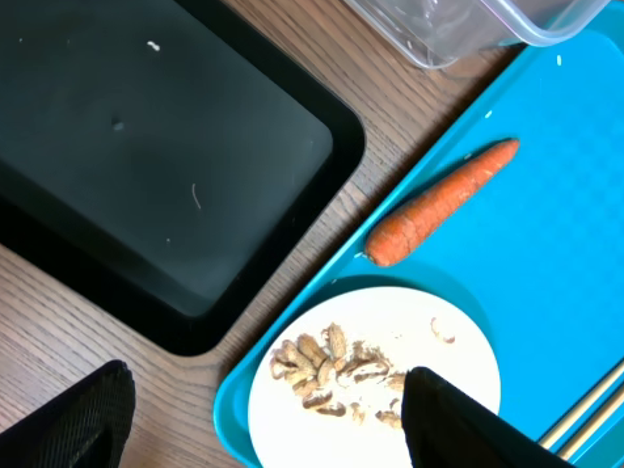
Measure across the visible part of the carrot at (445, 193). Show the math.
Actual span ≈ 12.4 cm
Opposite edges: (371, 258), (506, 140)
Apparent span = sqrt((506 - 371)^2 + (258 - 140)^2) = 179 px
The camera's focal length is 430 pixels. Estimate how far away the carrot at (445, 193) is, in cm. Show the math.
Depth = focal length * actual span / apparent span = 430 * 12.4 / 179 = 29.8 cm
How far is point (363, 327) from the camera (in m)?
0.30
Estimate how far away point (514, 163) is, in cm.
30.2
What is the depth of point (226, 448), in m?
0.33
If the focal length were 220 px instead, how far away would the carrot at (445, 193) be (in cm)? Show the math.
Depth = focal length * actual span / apparent span = 220 * 12.4 / 179 = 15.2 cm
